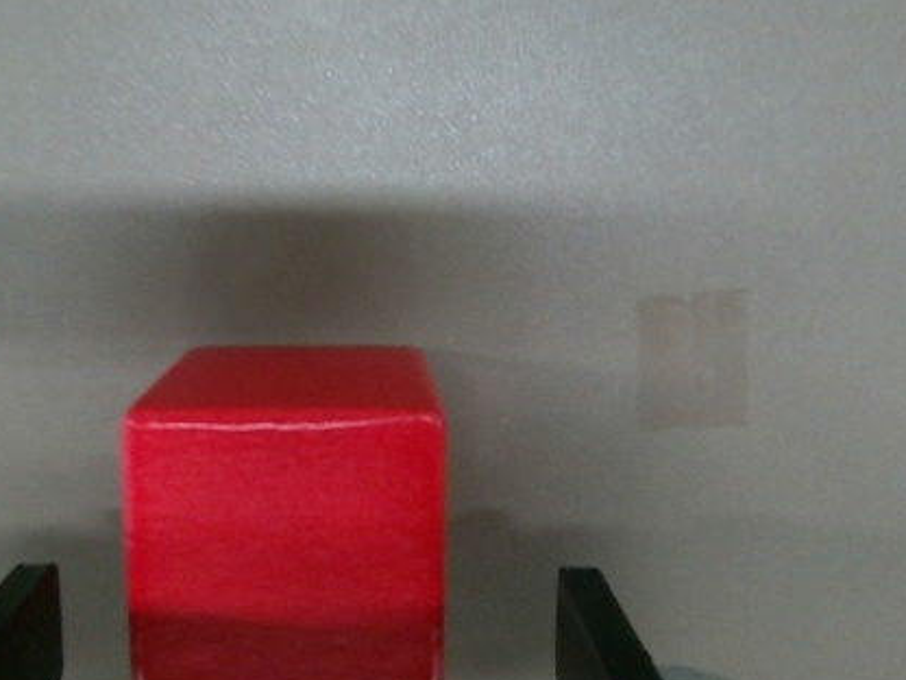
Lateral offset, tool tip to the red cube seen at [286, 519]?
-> left 2 millimeters
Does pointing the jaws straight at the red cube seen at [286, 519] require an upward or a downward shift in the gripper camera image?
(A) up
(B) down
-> A
